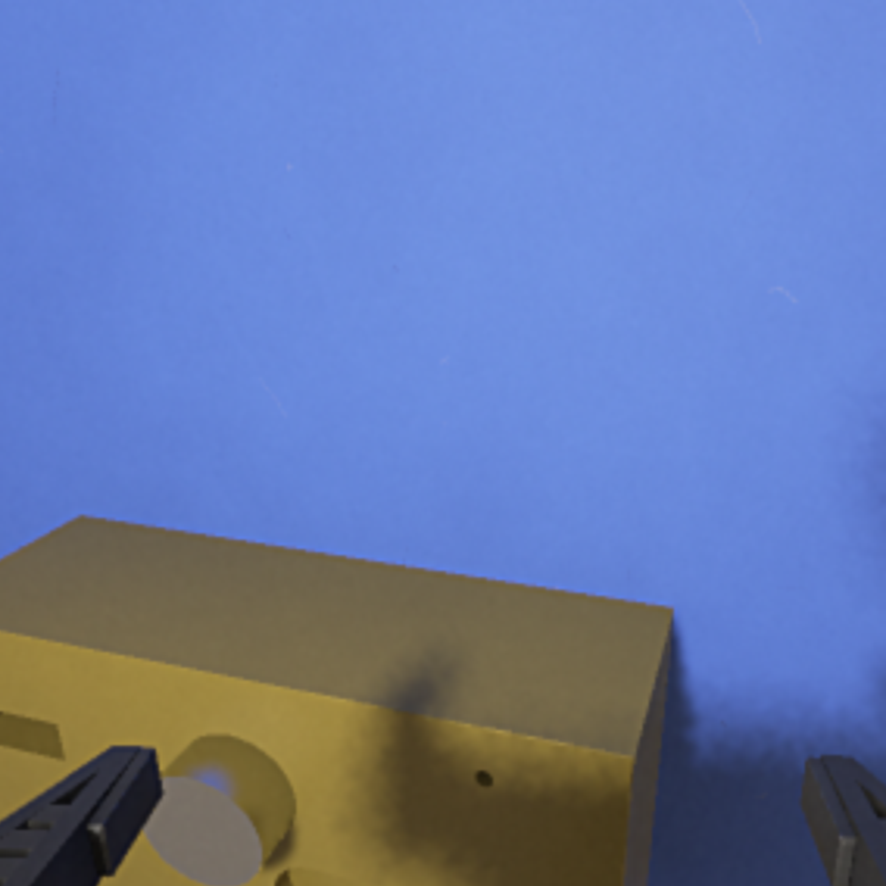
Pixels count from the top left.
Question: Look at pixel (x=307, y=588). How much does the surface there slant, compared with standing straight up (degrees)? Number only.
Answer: 0

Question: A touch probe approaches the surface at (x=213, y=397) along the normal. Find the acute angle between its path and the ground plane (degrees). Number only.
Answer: 90

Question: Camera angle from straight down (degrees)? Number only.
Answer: 29

